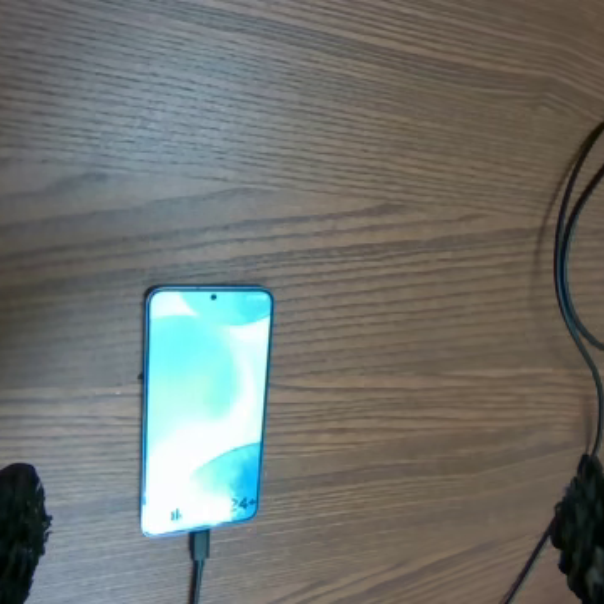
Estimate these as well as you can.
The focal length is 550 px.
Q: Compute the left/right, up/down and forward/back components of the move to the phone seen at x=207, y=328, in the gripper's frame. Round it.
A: Left by 6 centimeters, down by 8 centimeters, forward by 21 centimeters.
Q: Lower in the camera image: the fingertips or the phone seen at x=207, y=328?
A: The fingertips.
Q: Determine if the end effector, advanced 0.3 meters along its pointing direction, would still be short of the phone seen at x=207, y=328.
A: No.
